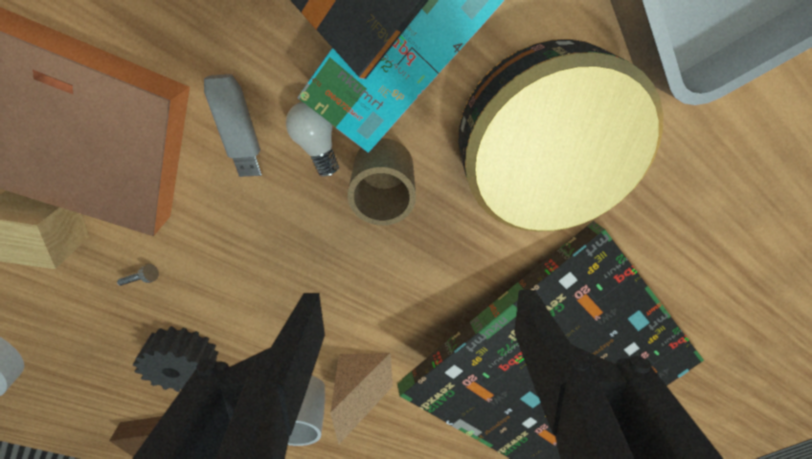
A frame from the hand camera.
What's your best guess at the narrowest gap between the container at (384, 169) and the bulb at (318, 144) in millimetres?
About 7mm.
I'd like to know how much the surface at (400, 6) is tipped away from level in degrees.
About 29 degrees.
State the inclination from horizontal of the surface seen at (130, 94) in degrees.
About 0 degrees.
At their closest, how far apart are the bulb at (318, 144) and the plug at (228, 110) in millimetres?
About 20mm.
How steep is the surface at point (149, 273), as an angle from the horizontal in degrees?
About 90 degrees.
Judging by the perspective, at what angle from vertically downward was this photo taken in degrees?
About 37 degrees.
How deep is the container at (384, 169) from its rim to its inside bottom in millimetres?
About 30mm.
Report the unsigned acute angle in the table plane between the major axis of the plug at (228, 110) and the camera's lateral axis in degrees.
About 87 degrees.
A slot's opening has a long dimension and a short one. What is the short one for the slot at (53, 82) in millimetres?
About 4mm.
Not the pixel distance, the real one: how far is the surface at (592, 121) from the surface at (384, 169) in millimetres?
About 89mm.
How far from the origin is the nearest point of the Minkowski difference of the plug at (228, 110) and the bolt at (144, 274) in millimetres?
About 98mm.
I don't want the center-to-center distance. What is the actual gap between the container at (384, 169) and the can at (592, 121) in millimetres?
About 24mm.
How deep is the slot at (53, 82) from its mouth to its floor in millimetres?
About 6mm.
